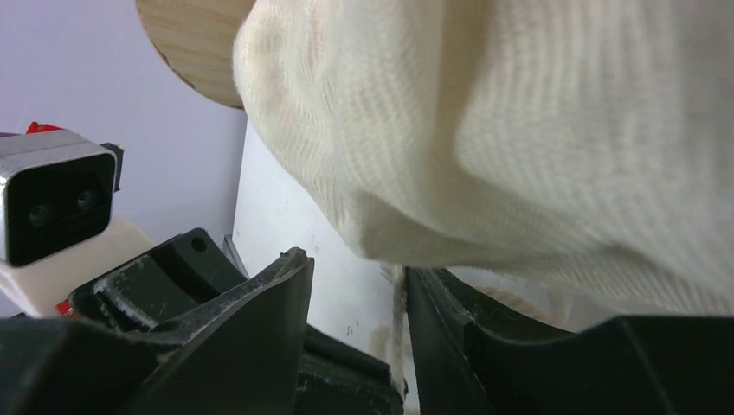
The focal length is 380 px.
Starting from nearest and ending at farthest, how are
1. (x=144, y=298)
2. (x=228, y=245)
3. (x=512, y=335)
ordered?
1. (x=512, y=335)
2. (x=144, y=298)
3. (x=228, y=245)

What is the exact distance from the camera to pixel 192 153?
555mm

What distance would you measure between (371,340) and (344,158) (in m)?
0.228

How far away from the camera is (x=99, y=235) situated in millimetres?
162

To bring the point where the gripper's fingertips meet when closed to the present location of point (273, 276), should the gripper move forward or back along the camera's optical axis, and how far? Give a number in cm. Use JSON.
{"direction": "back", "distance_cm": 4.3}

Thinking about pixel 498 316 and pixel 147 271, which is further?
pixel 147 271

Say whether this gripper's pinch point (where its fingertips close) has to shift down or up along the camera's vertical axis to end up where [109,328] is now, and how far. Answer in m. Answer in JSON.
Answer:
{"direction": "down", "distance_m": 0.025}

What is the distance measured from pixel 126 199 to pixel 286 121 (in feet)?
1.860

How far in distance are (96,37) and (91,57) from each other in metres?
0.025

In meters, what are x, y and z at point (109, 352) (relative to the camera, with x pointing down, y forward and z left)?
(0.013, 0.034, 0.024)

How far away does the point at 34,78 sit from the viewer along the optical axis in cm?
43.8

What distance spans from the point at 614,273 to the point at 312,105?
2.34 inches

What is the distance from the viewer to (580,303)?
14.0 cm

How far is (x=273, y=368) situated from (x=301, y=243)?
30.0 centimetres

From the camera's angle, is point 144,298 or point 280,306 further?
point 144,298

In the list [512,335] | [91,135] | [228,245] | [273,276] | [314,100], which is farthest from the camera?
[228,245]

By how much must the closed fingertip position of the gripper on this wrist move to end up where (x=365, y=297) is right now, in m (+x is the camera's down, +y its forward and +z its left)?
(0.048, 0.125, -0.004)

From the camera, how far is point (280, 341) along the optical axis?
8.6 cm

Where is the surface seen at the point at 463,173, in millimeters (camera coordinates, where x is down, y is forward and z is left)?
(-5, 61, -16)

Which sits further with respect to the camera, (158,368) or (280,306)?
(280,306)

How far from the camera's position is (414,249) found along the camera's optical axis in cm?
7.6

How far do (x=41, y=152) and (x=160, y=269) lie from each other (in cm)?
5.9

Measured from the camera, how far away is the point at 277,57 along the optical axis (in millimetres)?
73

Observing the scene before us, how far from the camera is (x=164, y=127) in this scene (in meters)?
0.523

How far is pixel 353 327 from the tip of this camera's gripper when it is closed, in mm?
156

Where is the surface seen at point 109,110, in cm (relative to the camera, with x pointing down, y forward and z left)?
(-12.7, 48.6, 33.3)

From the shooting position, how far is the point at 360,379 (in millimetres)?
143
